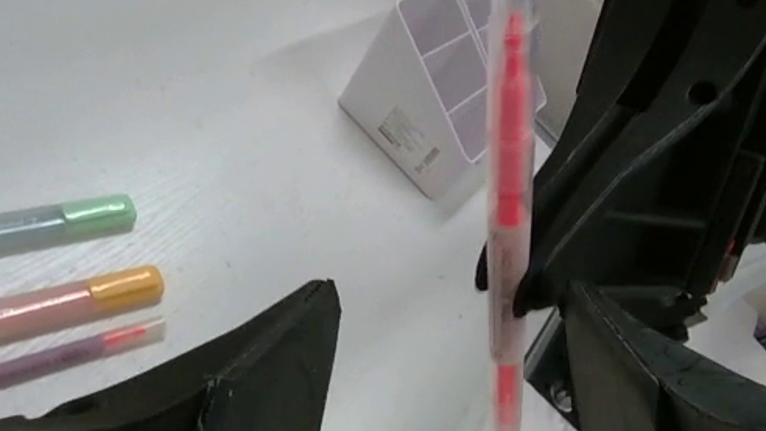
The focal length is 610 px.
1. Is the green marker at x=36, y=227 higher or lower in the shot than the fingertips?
Higher.
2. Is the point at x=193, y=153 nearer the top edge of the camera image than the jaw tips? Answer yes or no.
Yes.
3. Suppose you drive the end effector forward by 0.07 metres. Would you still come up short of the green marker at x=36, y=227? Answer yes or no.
Yes.
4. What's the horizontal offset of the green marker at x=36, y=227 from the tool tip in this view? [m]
left 0.274
